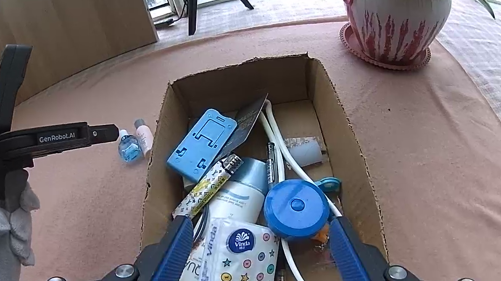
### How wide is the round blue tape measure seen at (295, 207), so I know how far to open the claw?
Around 4.9 cm.

